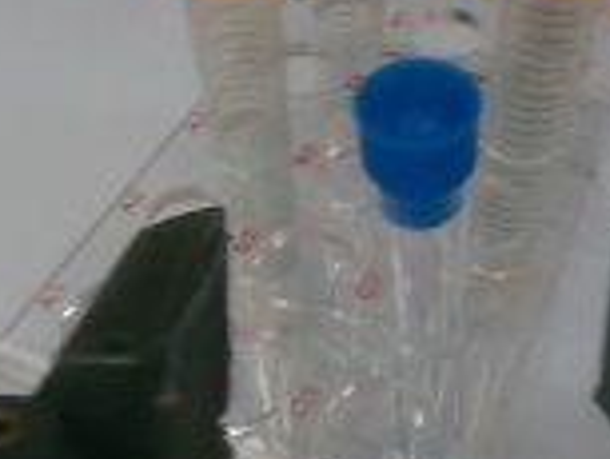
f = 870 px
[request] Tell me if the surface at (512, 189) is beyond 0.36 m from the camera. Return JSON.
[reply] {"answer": false}
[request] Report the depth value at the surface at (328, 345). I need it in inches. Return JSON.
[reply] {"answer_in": 5.6}
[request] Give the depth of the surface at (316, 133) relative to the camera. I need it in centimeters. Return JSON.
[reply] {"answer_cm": 17.7}
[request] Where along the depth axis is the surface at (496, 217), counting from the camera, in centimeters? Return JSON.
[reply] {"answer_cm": 15.8}
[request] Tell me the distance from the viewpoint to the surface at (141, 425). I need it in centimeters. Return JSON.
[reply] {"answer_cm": 7.1}
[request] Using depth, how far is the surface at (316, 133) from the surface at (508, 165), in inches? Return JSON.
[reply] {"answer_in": 1.5}
